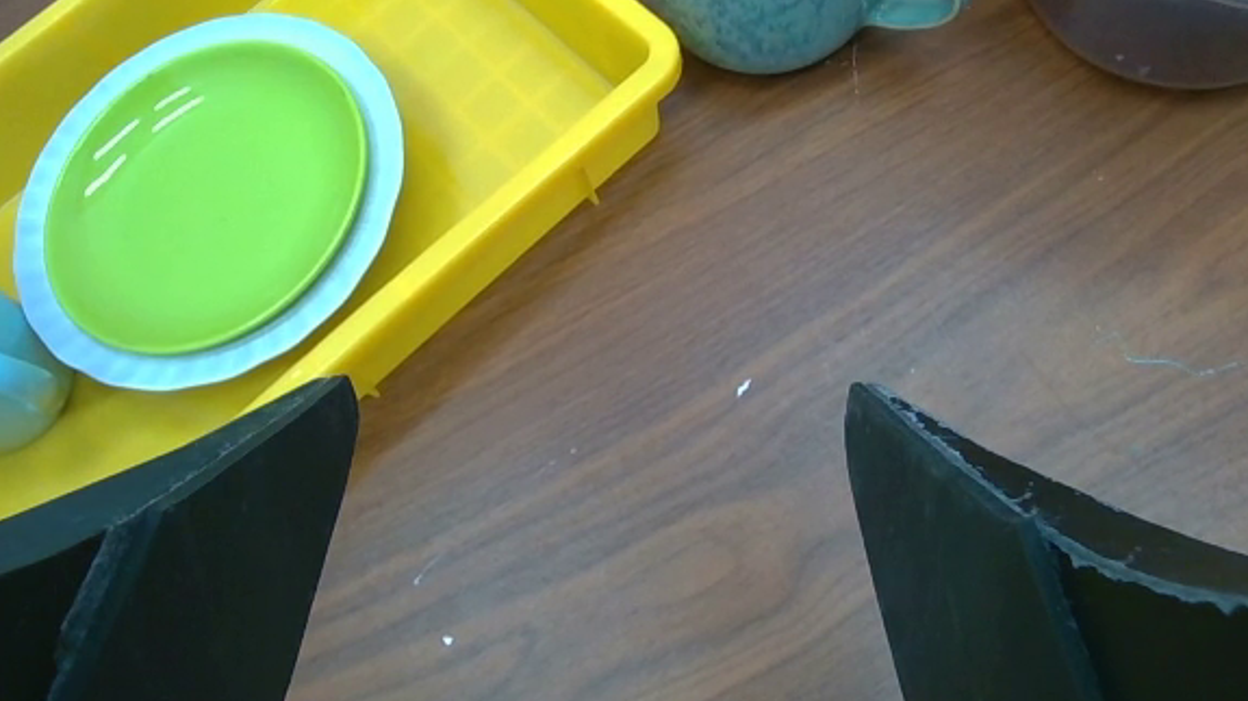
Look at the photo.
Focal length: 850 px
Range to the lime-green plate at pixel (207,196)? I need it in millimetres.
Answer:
The lime-green plate at pixel (207,196) sits about 375 millimetres away.
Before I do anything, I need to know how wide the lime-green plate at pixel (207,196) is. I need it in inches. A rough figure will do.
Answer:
Around 6 inches across.
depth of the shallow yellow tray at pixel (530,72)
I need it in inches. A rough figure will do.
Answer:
The shallow yellow tray at pixel (530,72) sits about 16 inches away.
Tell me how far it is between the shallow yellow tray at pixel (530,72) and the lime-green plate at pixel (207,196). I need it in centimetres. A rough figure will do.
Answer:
Around 16 centimetres, point to point.
